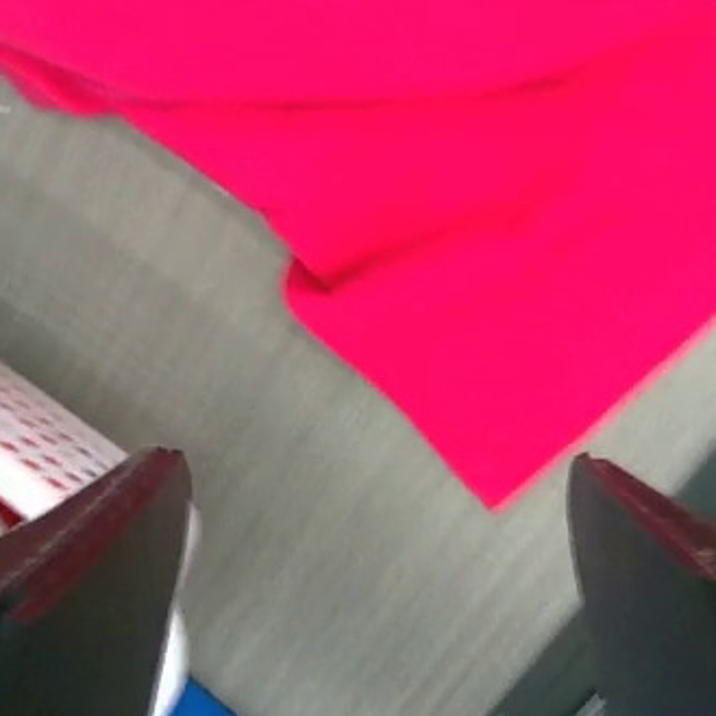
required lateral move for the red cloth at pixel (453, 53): right
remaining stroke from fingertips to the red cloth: 204 mm
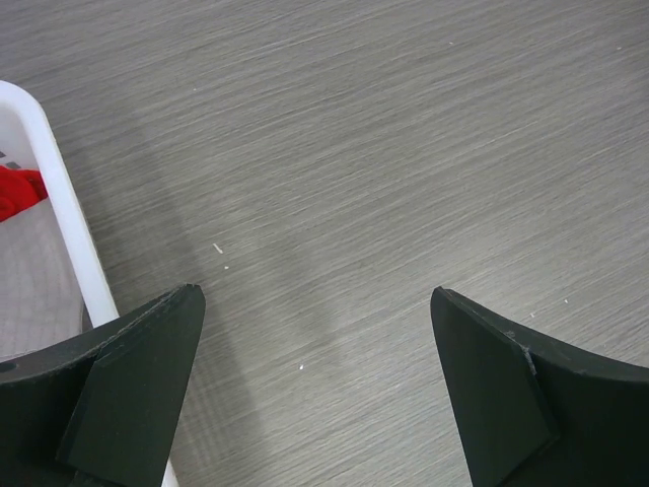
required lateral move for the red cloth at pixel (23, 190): left
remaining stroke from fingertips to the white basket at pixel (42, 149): 108 mm
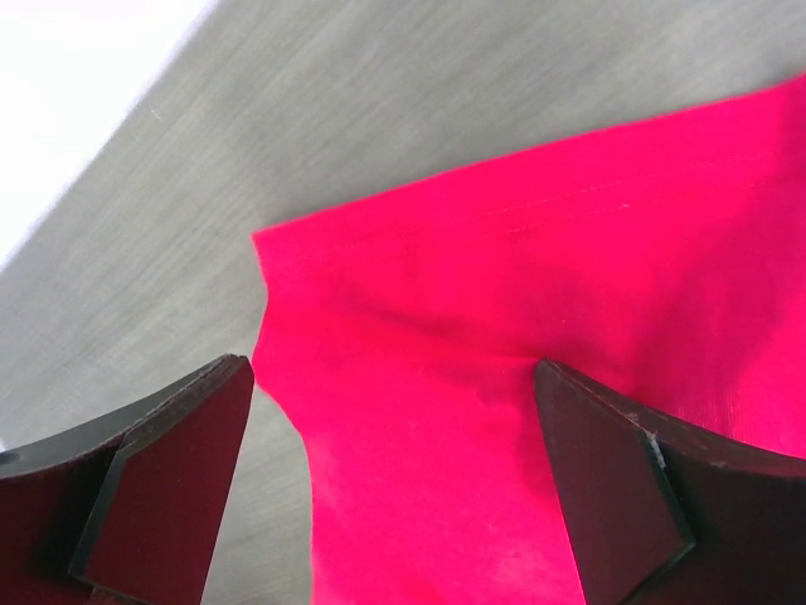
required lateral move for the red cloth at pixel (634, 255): right
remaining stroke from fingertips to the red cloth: 15 mm
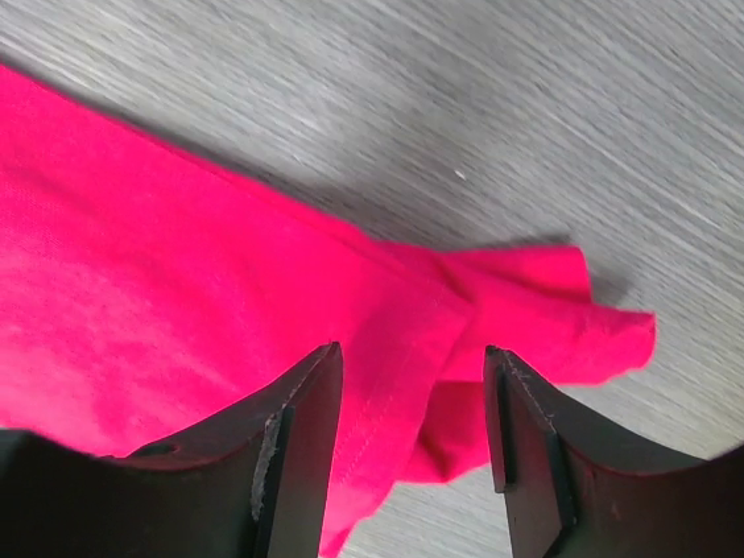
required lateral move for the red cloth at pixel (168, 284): left
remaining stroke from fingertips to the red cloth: 27 mm
